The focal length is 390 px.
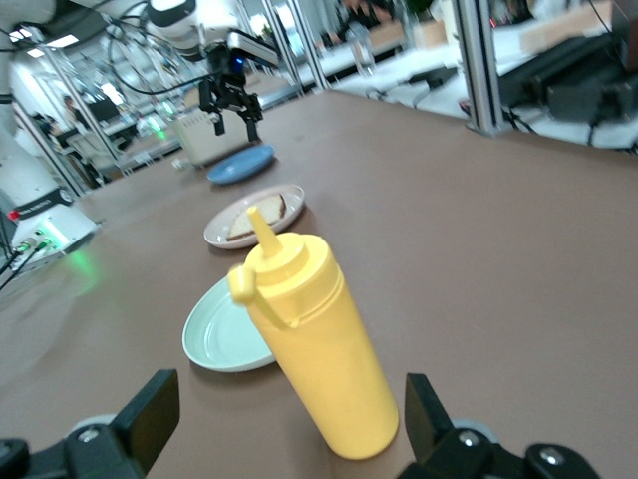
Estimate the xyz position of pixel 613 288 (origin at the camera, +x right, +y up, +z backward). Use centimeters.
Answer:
(25.0, -4.1, -32.6)

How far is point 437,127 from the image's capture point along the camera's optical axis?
810 mm

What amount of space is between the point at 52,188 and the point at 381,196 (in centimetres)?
90.3

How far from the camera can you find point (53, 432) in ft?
1.415

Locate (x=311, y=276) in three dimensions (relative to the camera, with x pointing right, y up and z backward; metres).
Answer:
(-0.005, -0.019, -0.205)

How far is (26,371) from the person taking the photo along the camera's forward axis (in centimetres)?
56.9

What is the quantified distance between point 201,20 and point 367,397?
0.781 m

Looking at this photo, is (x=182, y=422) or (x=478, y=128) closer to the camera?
(x=182, y=422)

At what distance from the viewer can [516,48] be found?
1164 millimetres

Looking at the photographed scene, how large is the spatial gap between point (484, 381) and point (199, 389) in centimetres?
28.1

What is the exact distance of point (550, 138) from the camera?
593mm

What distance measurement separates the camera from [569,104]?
61.2 centimetres

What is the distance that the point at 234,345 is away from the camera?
0.432m

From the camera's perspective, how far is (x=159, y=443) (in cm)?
13.2

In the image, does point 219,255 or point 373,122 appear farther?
point 373,122

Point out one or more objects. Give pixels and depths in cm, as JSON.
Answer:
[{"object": "yellow squeeze bottle", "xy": [314, 329], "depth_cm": 21.7}, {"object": "mint-green plate", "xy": [215, 338], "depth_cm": 45.4}, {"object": "blue plate", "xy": [239, 166], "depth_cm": 105.2}]

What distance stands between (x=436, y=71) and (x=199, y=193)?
2.546ft

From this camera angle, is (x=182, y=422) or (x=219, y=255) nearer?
(x=182, y=422)
